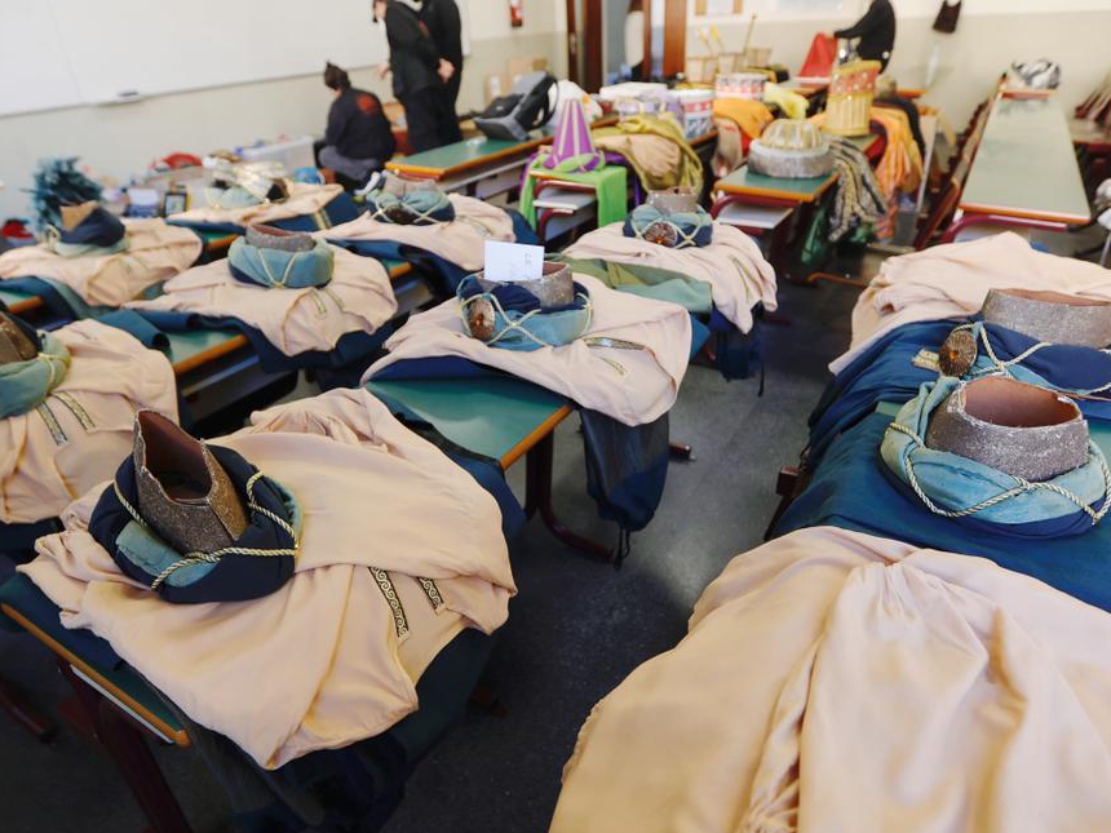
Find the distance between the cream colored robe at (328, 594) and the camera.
0.944 meters or so.
